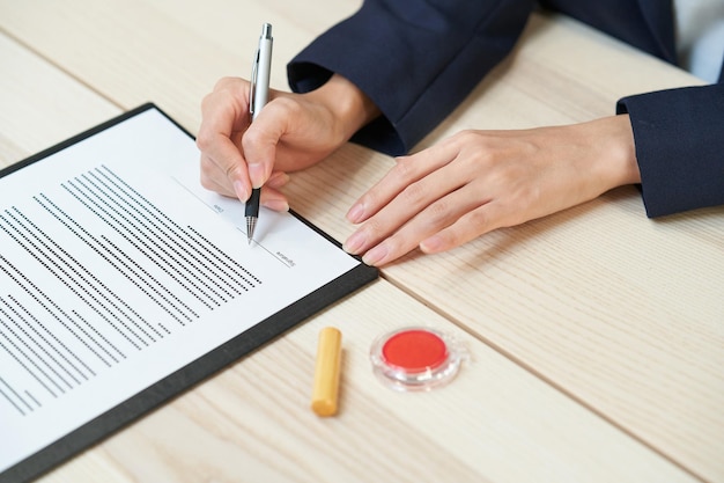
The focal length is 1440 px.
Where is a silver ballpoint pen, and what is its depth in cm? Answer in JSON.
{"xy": [253, 109], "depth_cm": 86.0}
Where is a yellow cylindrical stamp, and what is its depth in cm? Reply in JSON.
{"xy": [327, 372], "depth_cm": 74.4}
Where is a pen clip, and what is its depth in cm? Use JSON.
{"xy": [253, 83], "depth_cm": 86.0}
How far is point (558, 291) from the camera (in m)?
0.801
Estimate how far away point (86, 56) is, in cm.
98.1
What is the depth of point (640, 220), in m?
0.850
